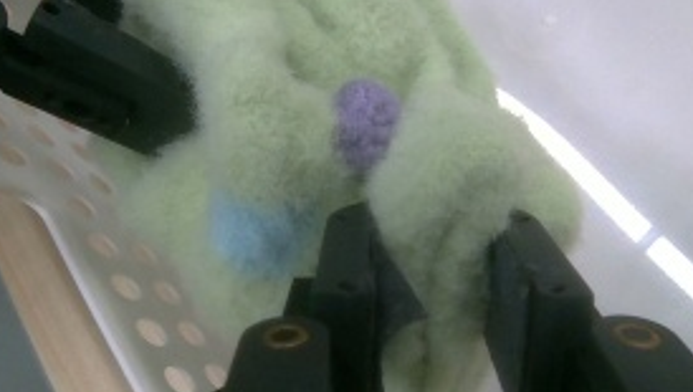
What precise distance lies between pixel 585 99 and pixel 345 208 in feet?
0.31

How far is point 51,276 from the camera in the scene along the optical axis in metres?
0.21

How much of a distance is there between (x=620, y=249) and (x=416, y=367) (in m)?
0.08

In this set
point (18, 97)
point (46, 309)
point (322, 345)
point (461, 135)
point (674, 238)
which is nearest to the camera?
point (322, 345)

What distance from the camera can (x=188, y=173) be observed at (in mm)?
100

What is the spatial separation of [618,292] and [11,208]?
219 mm

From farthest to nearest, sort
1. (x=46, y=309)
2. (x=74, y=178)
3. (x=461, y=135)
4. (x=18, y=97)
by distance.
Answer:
1. (x=46, y=309)
2. (x=74, y=178)
3. (x=18, y=97)
4. (x=461, y=135)

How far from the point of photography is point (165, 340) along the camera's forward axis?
18.3cm

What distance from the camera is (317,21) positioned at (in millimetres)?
110

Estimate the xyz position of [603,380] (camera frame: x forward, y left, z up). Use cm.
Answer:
(6.2, -3.0, -2.2)

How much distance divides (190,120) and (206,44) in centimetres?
1.3

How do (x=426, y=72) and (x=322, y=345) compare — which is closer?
(x=322, y=345)

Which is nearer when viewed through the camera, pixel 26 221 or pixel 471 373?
pixel 471 373

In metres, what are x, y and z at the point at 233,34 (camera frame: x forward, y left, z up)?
(0.094, 0.019, 0.027)

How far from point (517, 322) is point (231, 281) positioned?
50 mm

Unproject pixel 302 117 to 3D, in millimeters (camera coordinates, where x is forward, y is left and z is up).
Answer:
(95, 7, 13)

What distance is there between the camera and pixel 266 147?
0.10 metres

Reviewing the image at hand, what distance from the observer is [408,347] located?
0.296ft

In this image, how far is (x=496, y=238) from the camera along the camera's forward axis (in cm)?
8.8

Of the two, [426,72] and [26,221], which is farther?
[26,221]

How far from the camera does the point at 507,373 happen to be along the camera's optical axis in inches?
3.12

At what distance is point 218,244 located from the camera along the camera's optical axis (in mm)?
97

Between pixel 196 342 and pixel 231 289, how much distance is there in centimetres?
9.0
